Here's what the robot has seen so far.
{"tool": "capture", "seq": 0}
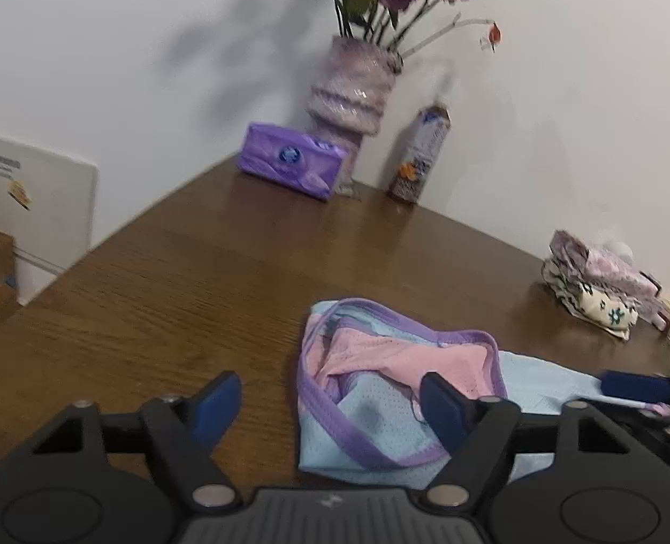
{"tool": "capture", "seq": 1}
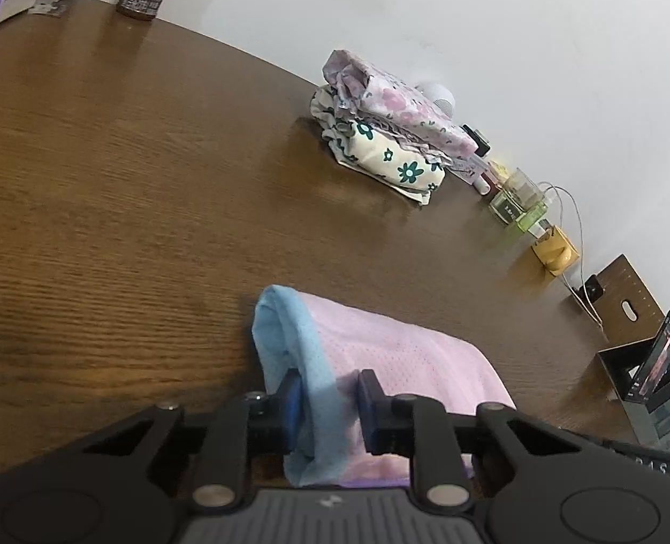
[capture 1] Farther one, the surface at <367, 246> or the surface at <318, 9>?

surface at <318, 9>

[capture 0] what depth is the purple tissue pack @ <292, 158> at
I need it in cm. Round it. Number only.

50

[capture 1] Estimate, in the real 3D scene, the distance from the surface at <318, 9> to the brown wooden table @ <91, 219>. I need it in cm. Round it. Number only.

54

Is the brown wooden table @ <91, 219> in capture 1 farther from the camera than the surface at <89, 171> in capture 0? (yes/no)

No

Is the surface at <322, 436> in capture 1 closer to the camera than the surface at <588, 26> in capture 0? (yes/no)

Yes

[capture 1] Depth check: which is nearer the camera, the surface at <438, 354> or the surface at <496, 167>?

surface at <438, 354>

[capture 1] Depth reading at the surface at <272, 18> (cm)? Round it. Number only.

52

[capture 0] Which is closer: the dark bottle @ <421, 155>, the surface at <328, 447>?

surface at <328, 447>

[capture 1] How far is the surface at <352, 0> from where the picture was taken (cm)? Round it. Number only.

53

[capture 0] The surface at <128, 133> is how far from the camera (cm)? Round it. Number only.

73

